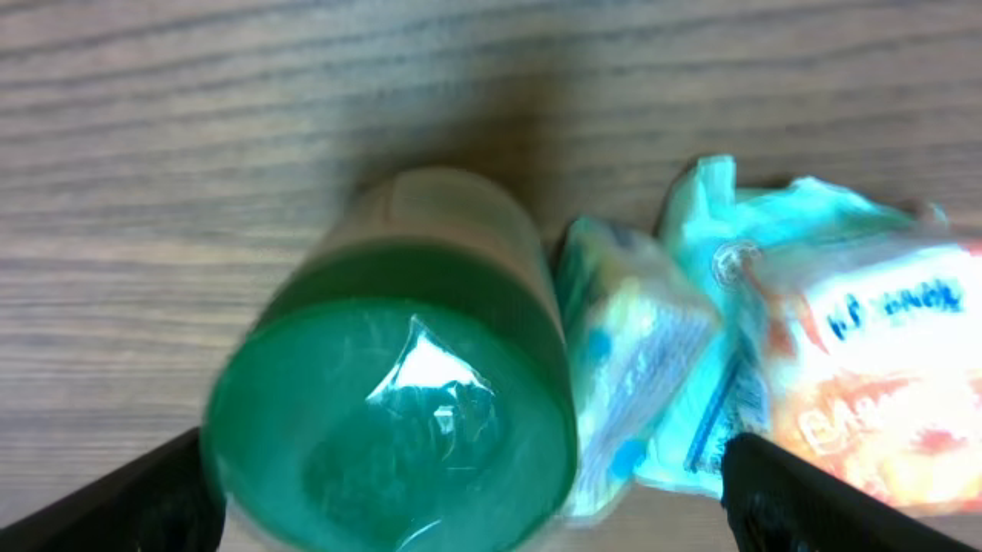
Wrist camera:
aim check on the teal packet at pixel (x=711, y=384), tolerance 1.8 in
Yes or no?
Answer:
no
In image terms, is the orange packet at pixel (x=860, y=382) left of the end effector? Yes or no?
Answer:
no
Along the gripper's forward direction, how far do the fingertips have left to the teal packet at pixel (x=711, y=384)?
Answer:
roughly 2.0 in
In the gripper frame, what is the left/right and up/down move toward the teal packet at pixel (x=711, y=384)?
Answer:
right 2.7 in, then down 0.8 in
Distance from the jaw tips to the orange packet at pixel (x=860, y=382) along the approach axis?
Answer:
roughly 0.8 in
